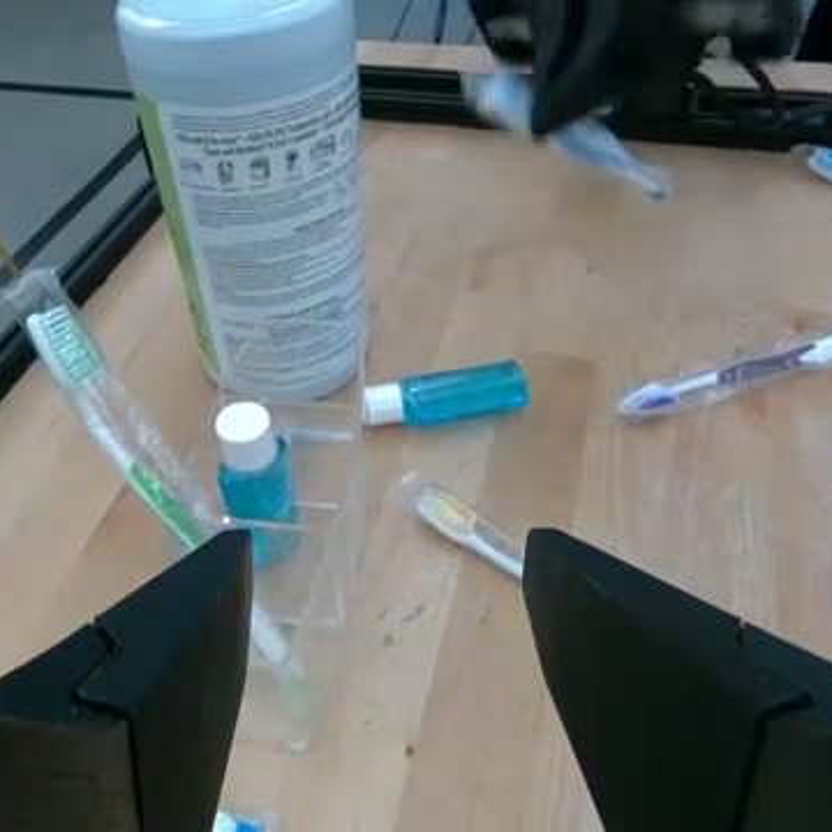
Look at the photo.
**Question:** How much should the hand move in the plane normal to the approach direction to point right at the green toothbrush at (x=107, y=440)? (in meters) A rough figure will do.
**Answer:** To center the green toothbrush at (x=107, y=440) on the tool axis, the gripper moves 0.09m left and 0.04m down.

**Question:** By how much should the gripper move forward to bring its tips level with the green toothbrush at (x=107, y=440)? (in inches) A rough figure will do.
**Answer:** 6in.

